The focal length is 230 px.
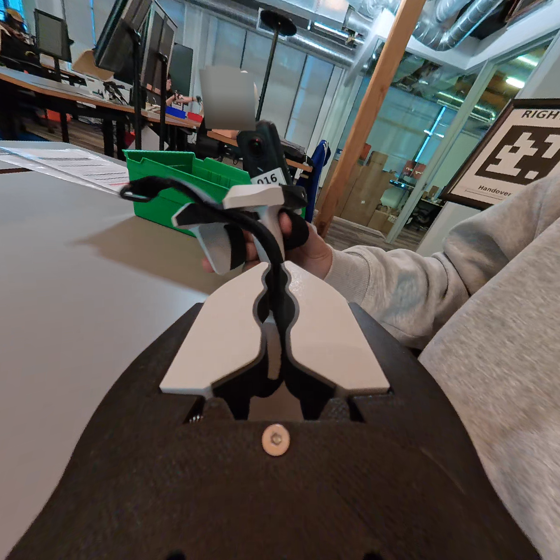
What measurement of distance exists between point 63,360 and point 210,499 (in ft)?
0.672

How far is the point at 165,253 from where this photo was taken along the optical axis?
1.124 feet

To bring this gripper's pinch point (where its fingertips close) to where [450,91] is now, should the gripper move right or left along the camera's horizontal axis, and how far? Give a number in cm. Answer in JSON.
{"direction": "right", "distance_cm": 300.9}

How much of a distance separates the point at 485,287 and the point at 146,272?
40.3cm

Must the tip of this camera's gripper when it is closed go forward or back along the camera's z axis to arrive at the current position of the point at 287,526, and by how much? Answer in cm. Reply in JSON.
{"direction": "back", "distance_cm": 10.5}

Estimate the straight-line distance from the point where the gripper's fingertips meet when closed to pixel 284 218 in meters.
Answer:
0.075

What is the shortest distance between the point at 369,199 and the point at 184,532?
4.886m

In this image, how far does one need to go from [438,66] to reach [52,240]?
5.678 m

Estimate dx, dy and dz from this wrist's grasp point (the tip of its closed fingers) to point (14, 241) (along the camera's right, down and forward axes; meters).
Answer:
(-0.303, -0.035, 0.125)

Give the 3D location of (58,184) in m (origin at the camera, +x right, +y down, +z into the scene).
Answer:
(-0.402, -0.174, 0.426)

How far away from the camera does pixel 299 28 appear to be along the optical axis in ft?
15.179

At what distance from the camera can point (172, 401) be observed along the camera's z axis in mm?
61

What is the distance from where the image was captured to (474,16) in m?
2.461

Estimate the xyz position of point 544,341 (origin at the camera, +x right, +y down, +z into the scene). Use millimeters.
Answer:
(234, 54, 207)

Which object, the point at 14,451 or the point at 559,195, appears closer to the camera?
the point at 14,451

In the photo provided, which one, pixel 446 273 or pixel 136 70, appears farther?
pixel 136 70

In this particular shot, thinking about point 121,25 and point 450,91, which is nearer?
point 121,25

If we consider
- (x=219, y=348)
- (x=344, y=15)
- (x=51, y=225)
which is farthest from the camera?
(x=344, y=15)

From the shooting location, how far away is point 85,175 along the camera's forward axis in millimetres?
498

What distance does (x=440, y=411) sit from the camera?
0.059 metres

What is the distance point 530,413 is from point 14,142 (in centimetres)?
98.1

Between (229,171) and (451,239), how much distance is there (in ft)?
1.495

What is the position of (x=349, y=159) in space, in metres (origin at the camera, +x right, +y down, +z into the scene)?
(0.768, -1.331, 2.605)

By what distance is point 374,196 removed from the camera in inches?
171.64

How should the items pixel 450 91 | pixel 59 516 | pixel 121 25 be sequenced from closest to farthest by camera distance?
pixel 59 516 < pixel 121 25 < pixel 450 91

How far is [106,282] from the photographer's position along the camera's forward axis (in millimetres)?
259

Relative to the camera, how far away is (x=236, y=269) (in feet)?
1.197
